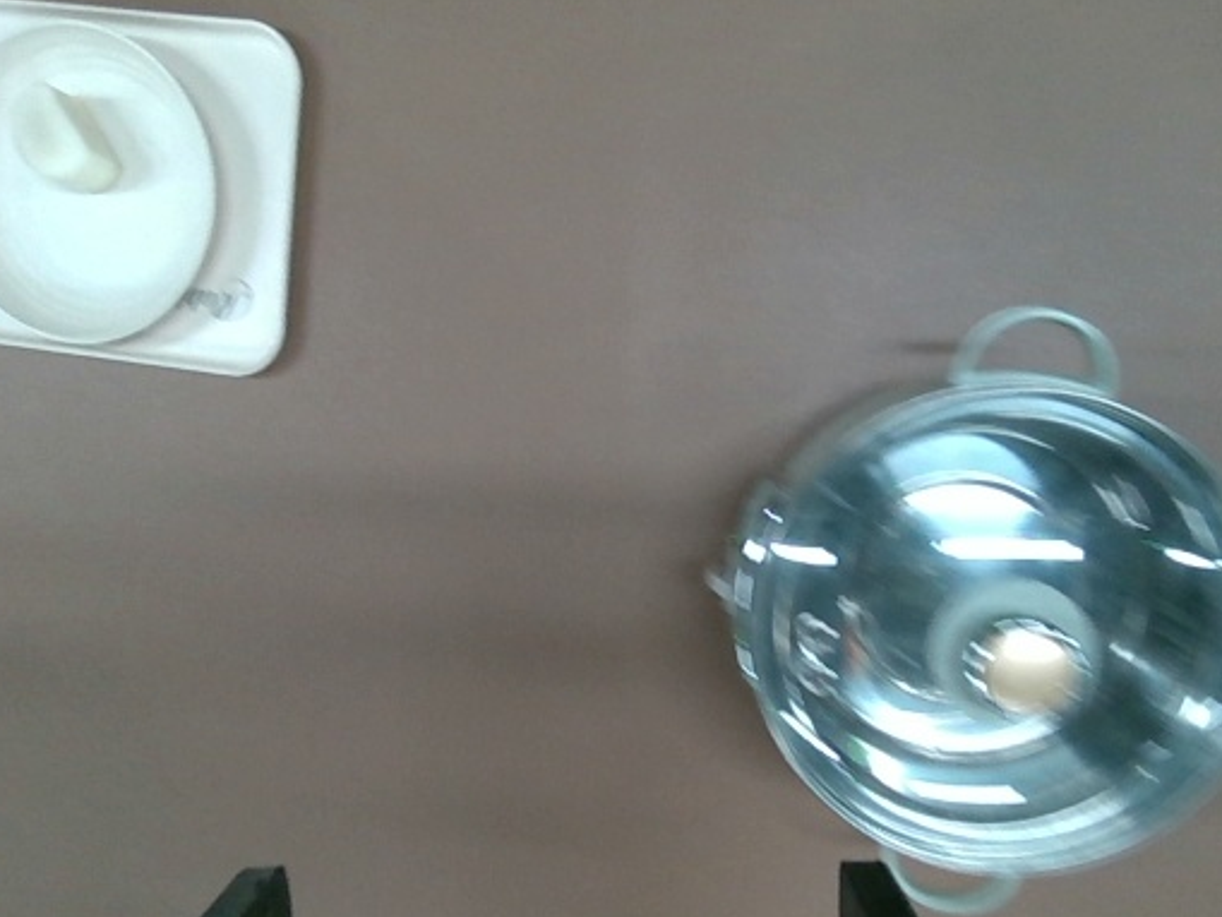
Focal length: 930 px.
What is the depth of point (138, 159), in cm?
60.8
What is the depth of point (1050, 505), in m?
0.514
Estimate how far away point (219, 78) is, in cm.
59.2
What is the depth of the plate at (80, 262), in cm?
59.8
